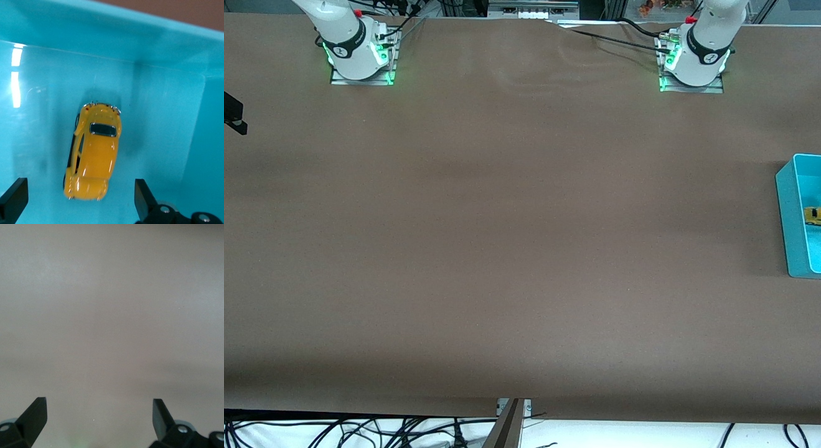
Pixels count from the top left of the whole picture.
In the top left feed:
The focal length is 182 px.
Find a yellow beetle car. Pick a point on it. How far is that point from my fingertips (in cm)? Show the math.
Where the fingertips would meet: pixel (81, 182), depth ≈ 16.4 cm
Yellow beetle car: pixel (93, 151), depth ≈ 16.3 cm
Ahead = object depth - fingertip depth = 16.3 - 16.4 = -0.1 cm
Right of the fingertips ≈ 1.0 cm
Down from the fingertips ≈ -2.9 cm
Straight-line distance = √(ahead² + right² + down²) = √((-0.1)² + 1.0² + (-2.9)²) = 3.1 cm
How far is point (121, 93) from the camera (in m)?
0.200
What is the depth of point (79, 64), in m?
0.185
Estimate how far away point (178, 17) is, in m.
0.198
